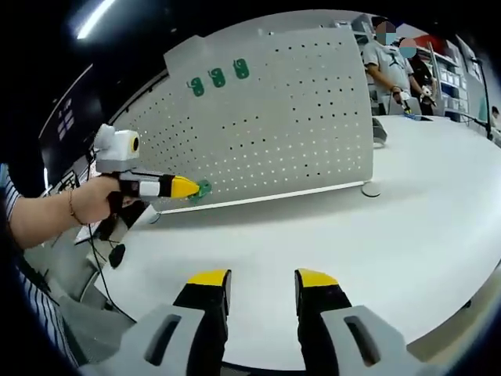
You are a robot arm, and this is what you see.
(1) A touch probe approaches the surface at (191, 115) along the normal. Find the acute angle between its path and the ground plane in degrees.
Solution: 0 deg
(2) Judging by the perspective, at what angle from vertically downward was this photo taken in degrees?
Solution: 62 deg
